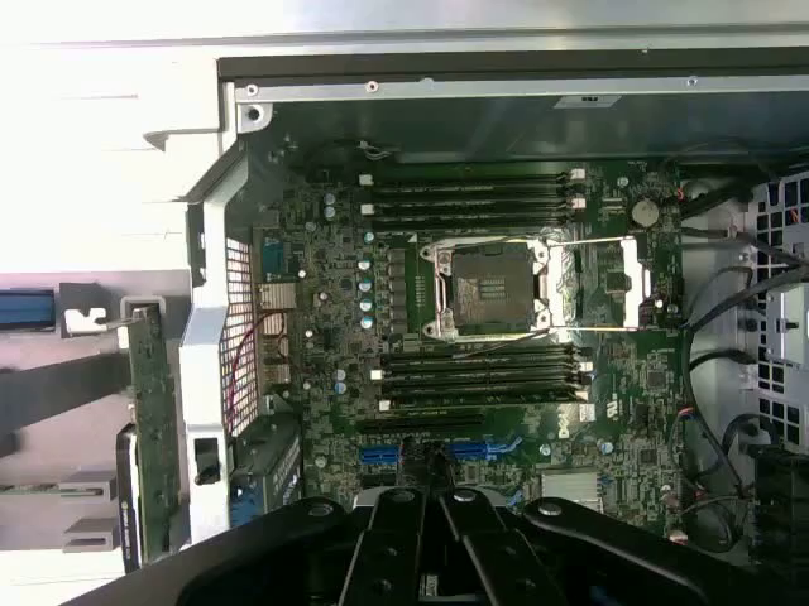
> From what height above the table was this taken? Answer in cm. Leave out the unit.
37.5
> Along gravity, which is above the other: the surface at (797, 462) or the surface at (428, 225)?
surface at (797, 462)
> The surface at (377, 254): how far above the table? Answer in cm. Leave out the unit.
1.7
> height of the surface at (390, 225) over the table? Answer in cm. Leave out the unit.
1.9
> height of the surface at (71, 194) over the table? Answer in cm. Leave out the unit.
0.0
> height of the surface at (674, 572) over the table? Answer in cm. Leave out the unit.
29.7
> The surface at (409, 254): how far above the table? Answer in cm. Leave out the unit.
1.7
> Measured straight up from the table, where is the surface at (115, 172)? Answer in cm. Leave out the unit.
0.0
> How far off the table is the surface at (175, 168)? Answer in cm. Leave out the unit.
16.3
